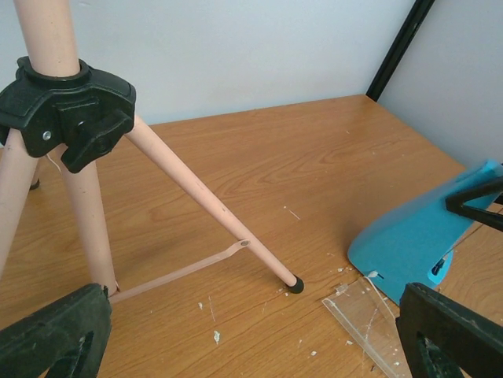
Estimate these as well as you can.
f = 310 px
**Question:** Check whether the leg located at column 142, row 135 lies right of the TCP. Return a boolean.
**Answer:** false

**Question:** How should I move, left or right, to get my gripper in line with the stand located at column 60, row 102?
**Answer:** left

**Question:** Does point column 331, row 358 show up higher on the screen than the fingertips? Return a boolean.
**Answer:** false

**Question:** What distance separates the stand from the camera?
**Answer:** about 0.136 m

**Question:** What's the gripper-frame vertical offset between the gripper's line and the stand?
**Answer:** up 0.050 m

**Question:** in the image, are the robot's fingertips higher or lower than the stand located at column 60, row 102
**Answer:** lower

